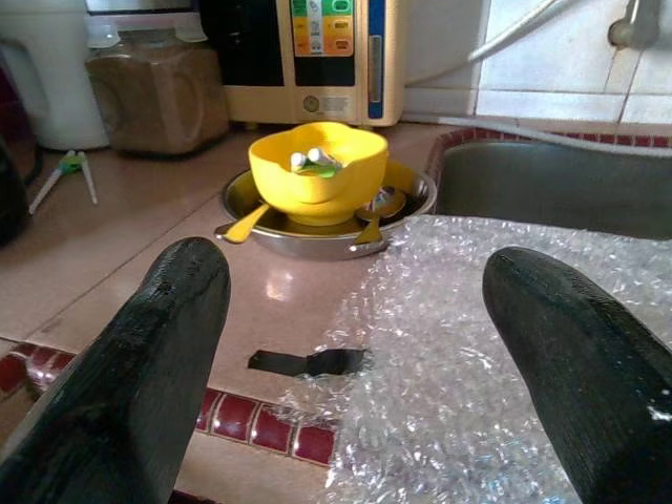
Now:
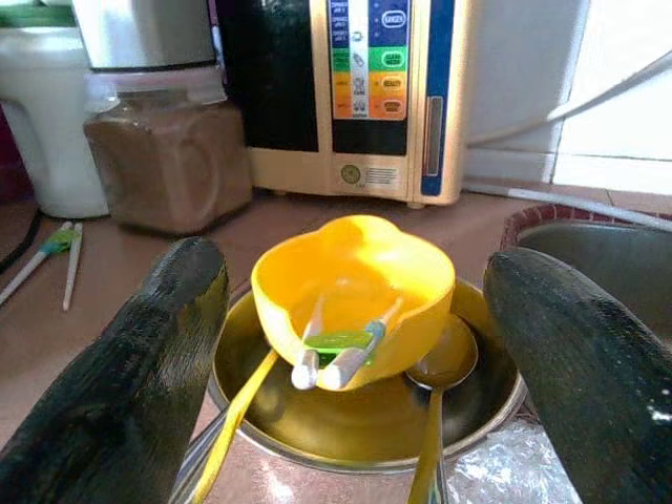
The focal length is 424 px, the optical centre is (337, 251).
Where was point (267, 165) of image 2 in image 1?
[240, 100]
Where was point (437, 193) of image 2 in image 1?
[380, 117]
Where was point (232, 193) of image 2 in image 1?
[213, 122]
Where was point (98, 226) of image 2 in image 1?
[98, 155]
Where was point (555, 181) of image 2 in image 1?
[478, 112]
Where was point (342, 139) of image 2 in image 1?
[303, 74]
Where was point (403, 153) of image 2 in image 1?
[352, 84]
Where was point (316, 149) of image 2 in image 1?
[282, 84]
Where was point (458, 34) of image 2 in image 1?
out of view
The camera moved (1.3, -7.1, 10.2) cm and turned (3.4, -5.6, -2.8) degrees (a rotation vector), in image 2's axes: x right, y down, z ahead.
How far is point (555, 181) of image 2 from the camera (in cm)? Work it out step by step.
Match in image 1: (478, 112)
Lens distortion: small
Corrected for the turn = (478, 112) rotated by (-3.4, 5.6, 2.8) degrees = (529, 143)
Disparity in y = 143 − 181 = -38 px
Pixels from centre = 143 − 251 = -108 px
Depth = (focal length × move down − pixels from centre × move ahead) / disparity = (424 × (-7.1) − (-108) × 10.2) / (-38) = (-3010.4 − (-1101.6)) / (-38) = -1908.8 / (-38) = 50.2 cm
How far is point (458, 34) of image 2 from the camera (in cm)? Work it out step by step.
Match in image 1: out of view, so can't triangulate
Depth ≈ 33.2 cm
